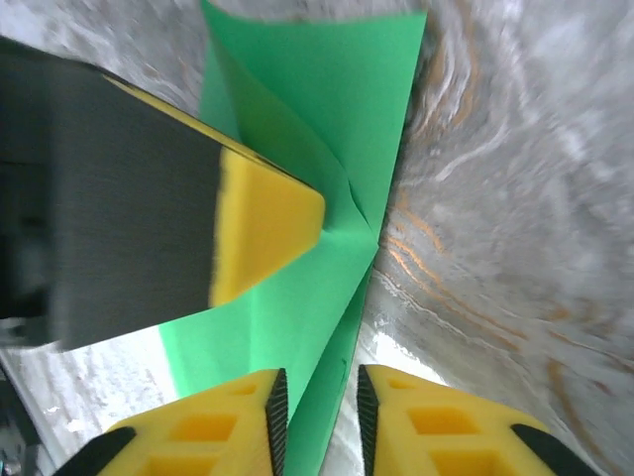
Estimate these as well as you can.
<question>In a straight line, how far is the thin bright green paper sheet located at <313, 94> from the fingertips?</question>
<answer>I estimate 0.084 m.</answer>
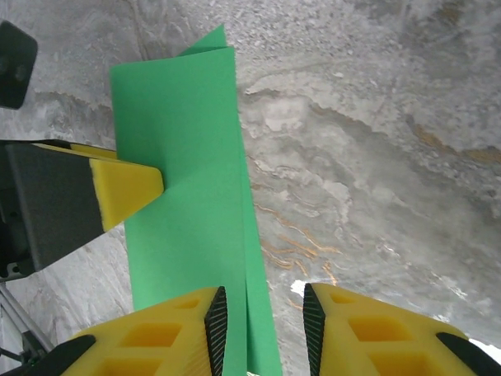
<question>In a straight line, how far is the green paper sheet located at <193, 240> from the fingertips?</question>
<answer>I estimate 0.104 m.</answer>
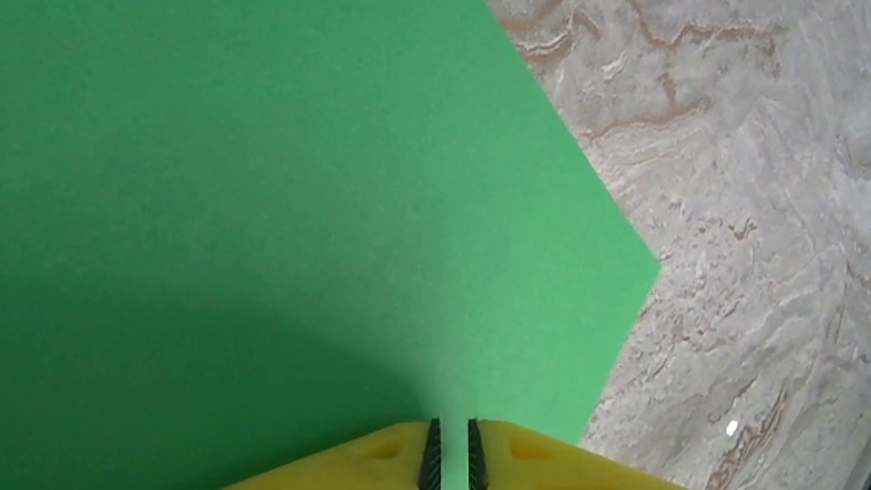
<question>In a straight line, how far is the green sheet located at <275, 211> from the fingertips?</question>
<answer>I estimate 0.047 m.</answer>
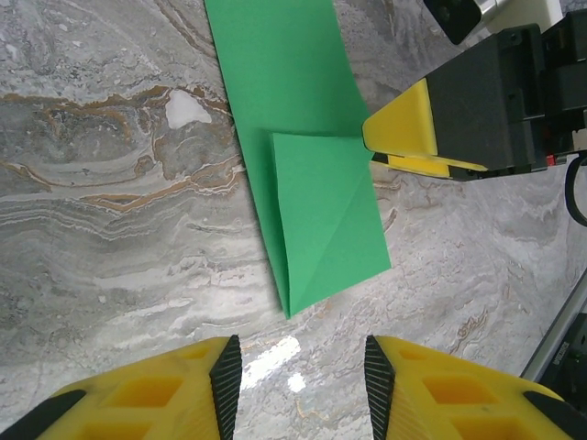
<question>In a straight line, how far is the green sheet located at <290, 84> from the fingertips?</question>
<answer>I estimate 0.159 m.</answer>
